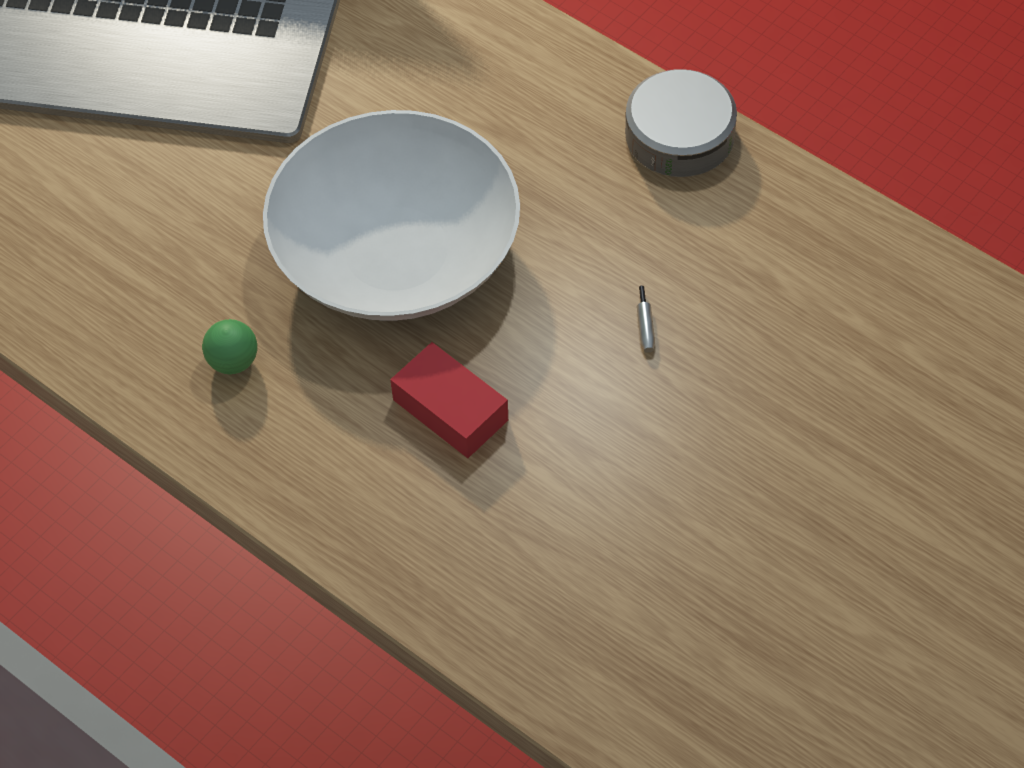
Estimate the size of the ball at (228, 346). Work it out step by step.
Actual span ~ 3.9 cm
Opposite edges: (210, 365), (248, 327)
Span in pixels = sqrt((248 - 210)**2 + (365 - 327)**2) = 54 px
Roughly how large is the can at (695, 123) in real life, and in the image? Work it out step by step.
Actual span ~ 8.4 cm
Opposite edges: (625, 123), (735, 123)
Span in pixels = 735 - 625 = 110 px
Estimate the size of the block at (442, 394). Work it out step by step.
Actual span ~ 8.0 cm
Opposite edges: (406, 365), (493, 434)
Span in pixels = sqrt((493 - 406)**2 + (434 - 365)**2) = 111 px
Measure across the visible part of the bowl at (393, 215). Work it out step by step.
Actual span ~ 18.8 cm
Opposite edges: (263, 215), (518, 215)
Span in pixels = 518 - 263 = 255 px
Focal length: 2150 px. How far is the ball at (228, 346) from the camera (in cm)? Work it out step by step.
Distance = focal length * actual span / span in pixels = 2150 * 3.9 / 54 = 155.3 cm
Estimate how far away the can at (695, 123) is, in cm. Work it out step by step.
Distance = focal length * actual span / span in pixels = 2150 * 8.4 / 110 = 164.2 cm
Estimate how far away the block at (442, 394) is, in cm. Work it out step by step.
Distance = focal length * actual span / span in pixels = 2150 * 8.0 / 111 = 155.0 cm
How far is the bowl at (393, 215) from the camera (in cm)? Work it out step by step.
Distance = focal length * actual span / span in pixels = 2150 * 18.8 / 255 = 158.5 cm
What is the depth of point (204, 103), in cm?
168.7
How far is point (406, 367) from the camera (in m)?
1.53
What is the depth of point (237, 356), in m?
1.53
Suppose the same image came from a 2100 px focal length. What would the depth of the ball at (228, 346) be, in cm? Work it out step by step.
Distance = focal length * actual span / span in pixels = 2100 * 3.9 / 54 = 151.7 cm
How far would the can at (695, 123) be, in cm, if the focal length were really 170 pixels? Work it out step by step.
Distance = focal length * actual span / span in pixels = 170 * 8.4 / 110 = 13.0 cm
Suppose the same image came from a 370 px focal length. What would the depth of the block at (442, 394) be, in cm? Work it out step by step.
Distance = focal length * actual span / span in pixels = 370 * 8.0 / 111 = 26.7 cm
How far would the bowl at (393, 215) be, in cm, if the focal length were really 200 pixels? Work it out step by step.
Distance = focal length * actual span / span in pixels = 200 * 18.8 / 255 = 14.7 cm
